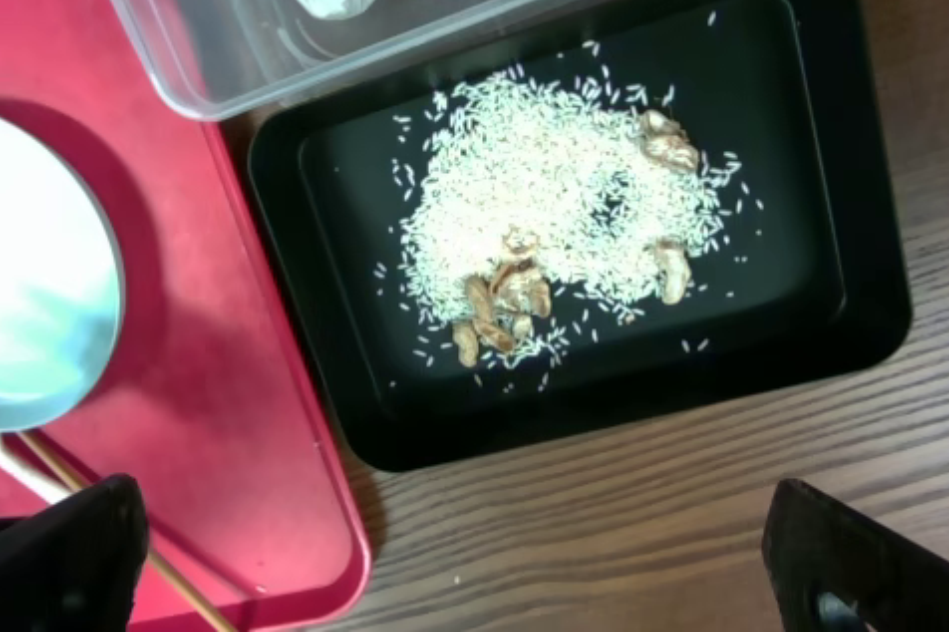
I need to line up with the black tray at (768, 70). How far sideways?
That's 14.5 cm right.
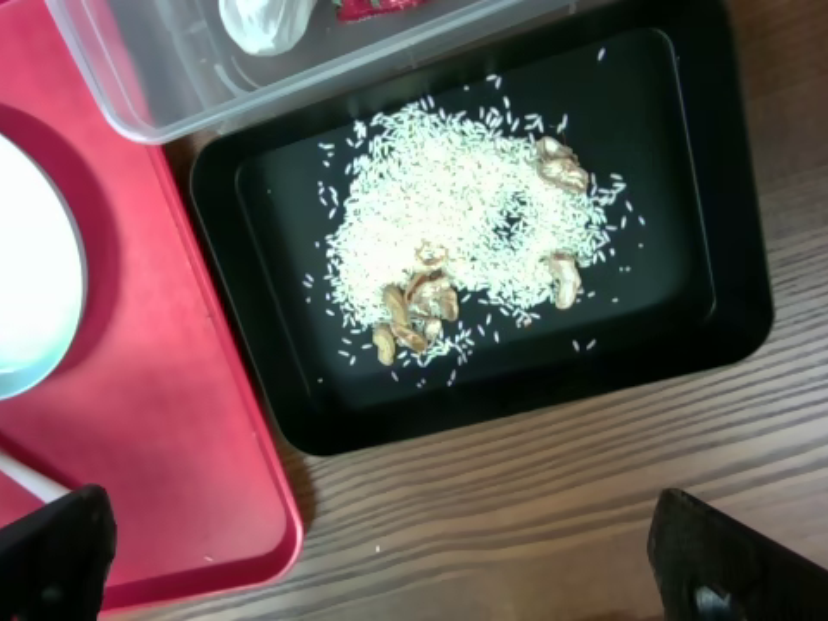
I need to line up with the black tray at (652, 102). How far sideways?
That's 14.1 cm right.
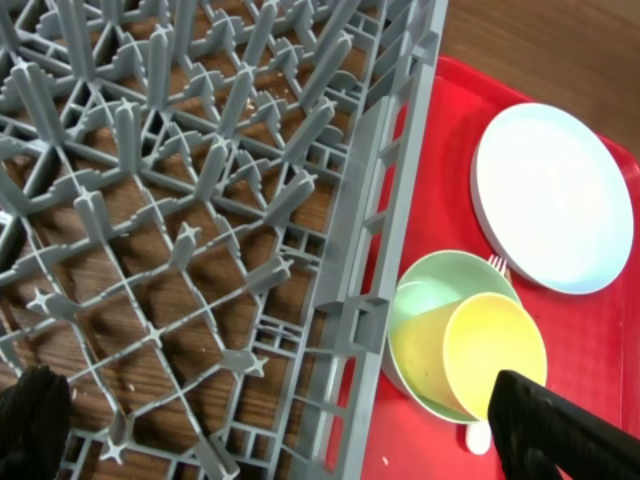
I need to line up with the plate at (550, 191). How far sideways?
That's 26.1 cm right.
